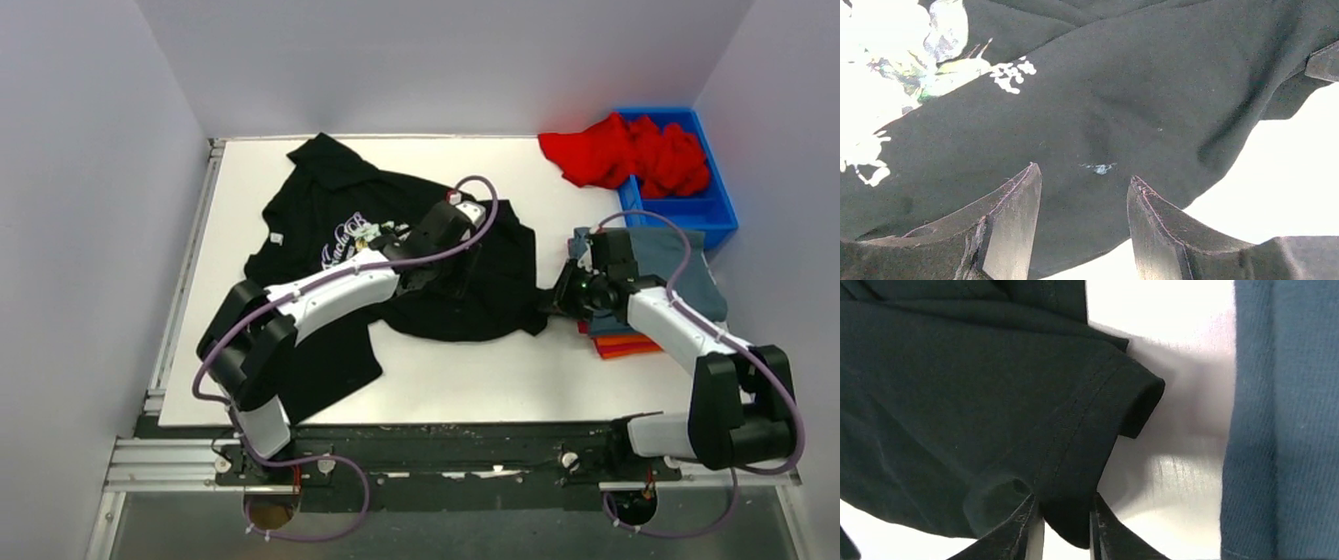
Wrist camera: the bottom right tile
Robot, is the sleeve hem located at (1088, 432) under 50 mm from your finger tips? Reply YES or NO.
YES.
